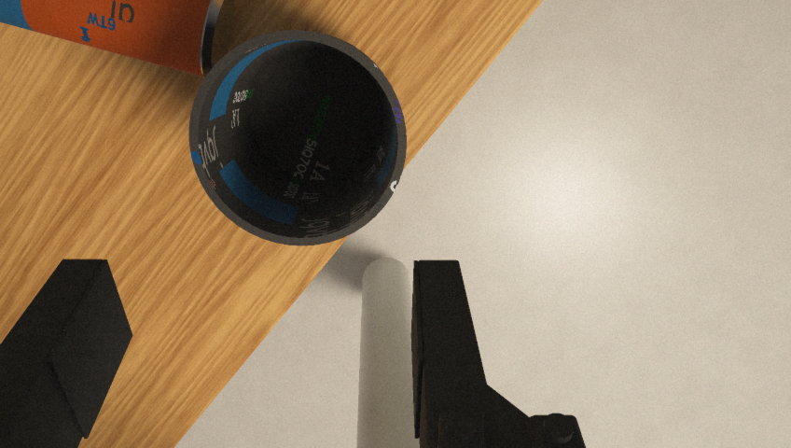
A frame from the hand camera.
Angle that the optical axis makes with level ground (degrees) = 73°
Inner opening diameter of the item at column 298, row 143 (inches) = 3.7 inches
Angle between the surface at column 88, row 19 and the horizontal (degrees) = 23°
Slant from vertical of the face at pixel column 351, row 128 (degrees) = 90°
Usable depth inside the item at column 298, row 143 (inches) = 4.2 inches
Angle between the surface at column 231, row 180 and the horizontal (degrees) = 89°
